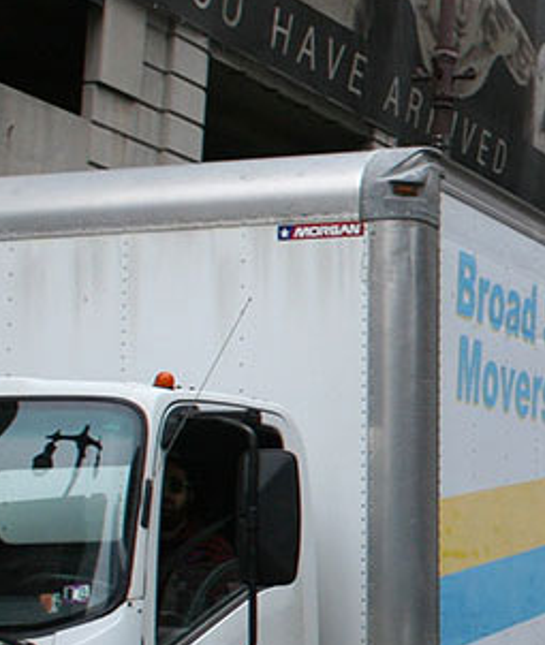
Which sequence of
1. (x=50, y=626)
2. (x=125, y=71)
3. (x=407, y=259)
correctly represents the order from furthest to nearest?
(x=125, y=71)
(x=407, y=259)
(x=50, y=626)

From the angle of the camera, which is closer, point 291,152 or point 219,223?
point 219,223

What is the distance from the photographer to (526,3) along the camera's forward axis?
30.0m

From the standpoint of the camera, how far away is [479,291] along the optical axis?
8398mm

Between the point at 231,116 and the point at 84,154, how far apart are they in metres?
5.24

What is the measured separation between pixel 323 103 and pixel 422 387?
17.5 m

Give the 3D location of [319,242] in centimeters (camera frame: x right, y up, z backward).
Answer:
(19, 32, -776)

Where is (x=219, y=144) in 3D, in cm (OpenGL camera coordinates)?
(-72, 243, -2673)

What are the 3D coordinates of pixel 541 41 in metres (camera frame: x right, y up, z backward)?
(4.24, 4.41, -30.55)

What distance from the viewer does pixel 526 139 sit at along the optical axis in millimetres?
30379

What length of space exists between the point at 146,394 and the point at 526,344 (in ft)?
8.99

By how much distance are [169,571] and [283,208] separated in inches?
69.5

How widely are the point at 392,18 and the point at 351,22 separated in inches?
46.4

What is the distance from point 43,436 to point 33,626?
0.74 m

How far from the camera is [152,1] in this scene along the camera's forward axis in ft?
69.9

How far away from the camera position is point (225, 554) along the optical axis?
7001 mm

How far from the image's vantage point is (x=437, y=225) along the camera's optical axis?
785cm

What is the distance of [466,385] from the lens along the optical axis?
26.9 feet

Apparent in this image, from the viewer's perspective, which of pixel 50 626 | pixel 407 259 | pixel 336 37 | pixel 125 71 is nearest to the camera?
pixel 50 626

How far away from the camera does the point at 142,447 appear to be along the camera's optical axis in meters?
6.59

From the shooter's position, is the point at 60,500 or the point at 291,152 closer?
the point at 60,500

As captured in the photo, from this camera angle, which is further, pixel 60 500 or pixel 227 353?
pixel 227 353

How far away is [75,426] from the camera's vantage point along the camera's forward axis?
6679 millimetres
